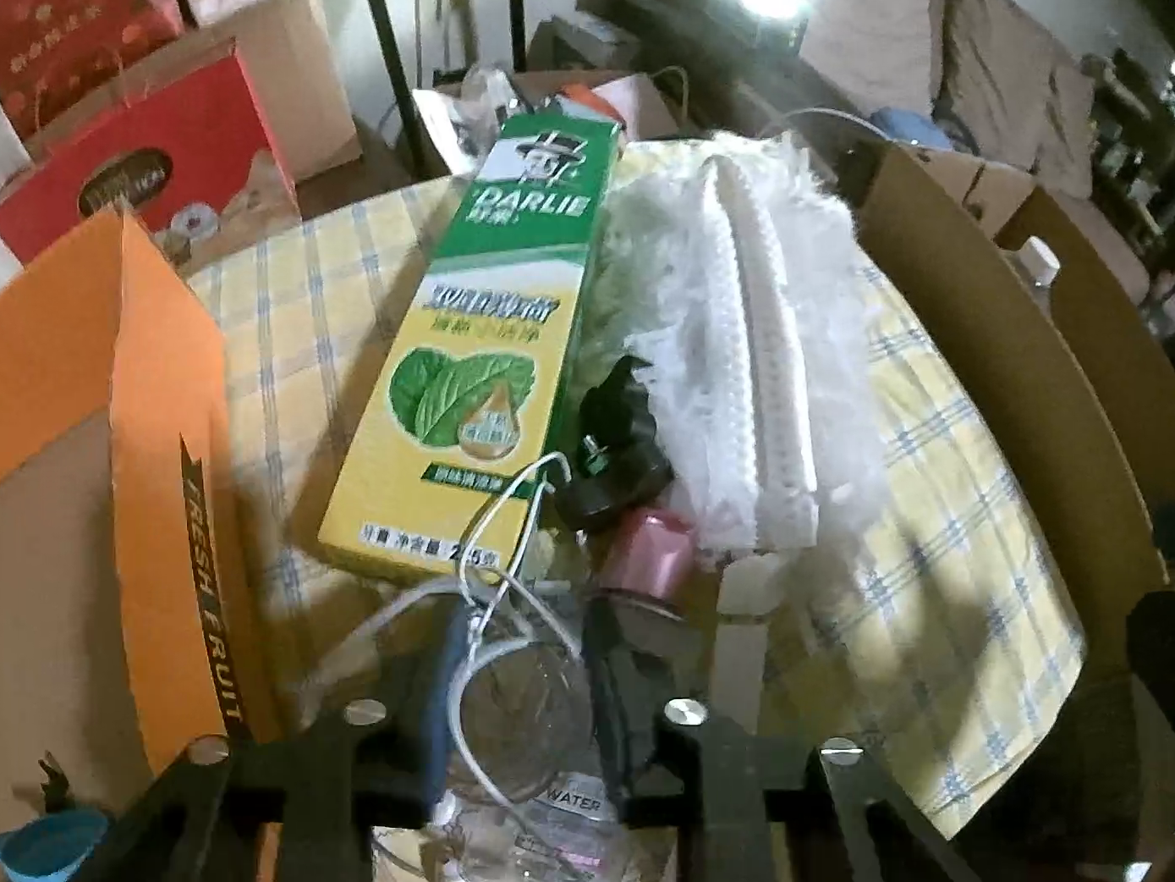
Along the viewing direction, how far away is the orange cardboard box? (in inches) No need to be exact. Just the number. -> 8
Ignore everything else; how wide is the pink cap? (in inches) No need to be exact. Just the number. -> 1
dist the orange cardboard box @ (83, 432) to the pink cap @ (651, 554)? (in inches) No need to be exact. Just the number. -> 11
